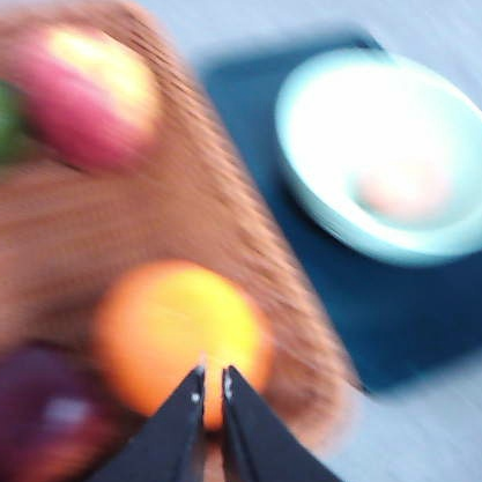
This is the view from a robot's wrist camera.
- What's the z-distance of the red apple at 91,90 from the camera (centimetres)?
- 28 cm.
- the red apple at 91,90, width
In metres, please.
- 0.08 m.
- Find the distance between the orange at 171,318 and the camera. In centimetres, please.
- 24 cm.
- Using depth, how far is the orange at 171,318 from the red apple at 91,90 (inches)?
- 5 in.
